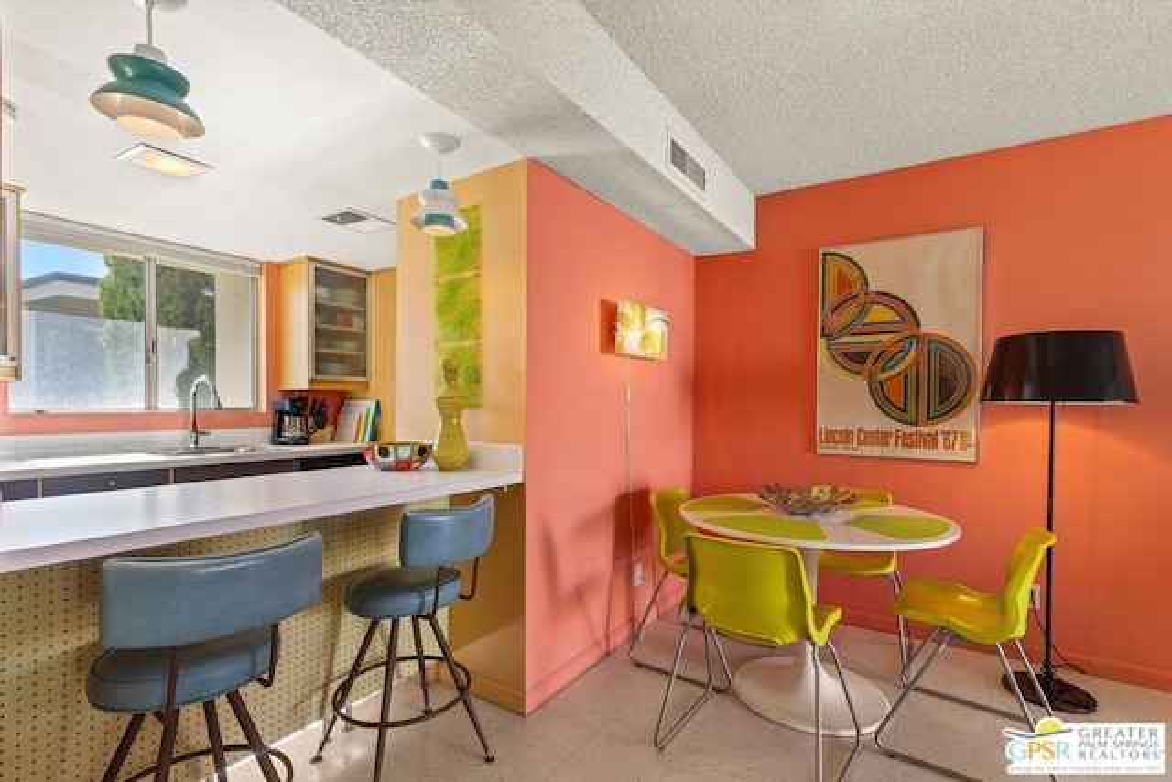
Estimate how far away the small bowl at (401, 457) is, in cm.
229.5
